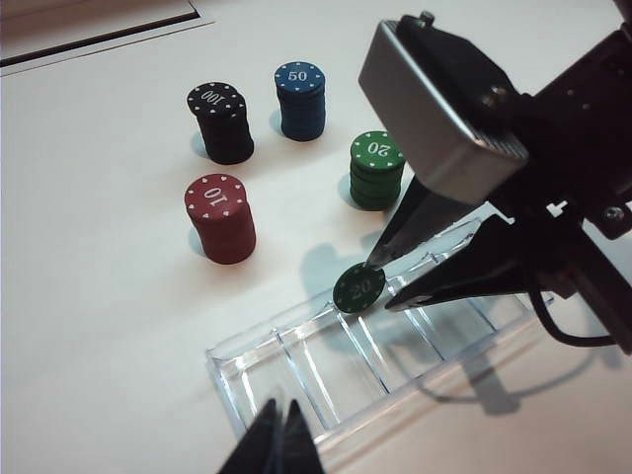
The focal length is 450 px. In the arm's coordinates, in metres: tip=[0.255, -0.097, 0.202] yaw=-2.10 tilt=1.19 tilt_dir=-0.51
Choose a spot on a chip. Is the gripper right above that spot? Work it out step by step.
Chip: pixel (359, 288)
Spot straight below the gripper: below the picture
Error right in the picture ≈ 0.024 m
Error up in the picture ≈ 0.127 m
Picture right, in the arm's axes = (cos(yaw), sin(yaw)) = (cos(-2.10), sin(-2.10)) = (-0.505, -0.863)
Picture up, in the arm's axes = (-sin(yaw), cos(yaw)) = (0.863, -0.505)
Move = error right × picture right + error up × picture up = 0.024 × (-0.505, -0.863) + 0.127 × (0.863, -0.505) = (0.097, -0.085) m
Target = tip + move = (0.255, -0.097) + (0.097, -0.085) = (0.352, -0.182) m
Distance to move = √(0.097² + (-0.085)²) = 0.129 m
Lined up (within 0.02 m)? 0.129 ≥ 0.02, so no
